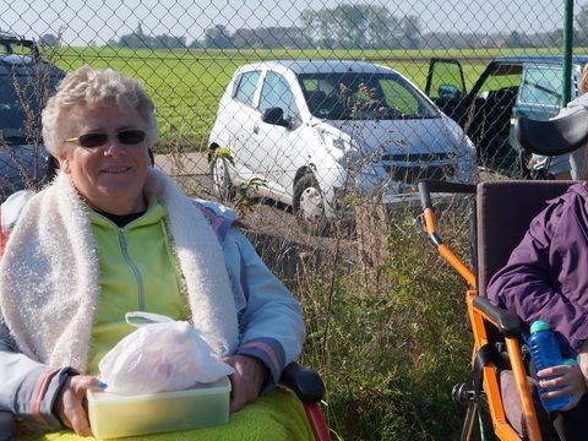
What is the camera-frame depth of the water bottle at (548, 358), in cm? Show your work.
Opposite edges: (540, 320), (561, 409)
Actual size across the view: about 28.3 cm
Apparent size = sqrt((561 - 540)^2 + (409 - 320)^2) = 91 px
Focal length: about 960 px
Distance = focal length * actual size / apparent size = 960 * 28.3 / 91 = 298.5 cm
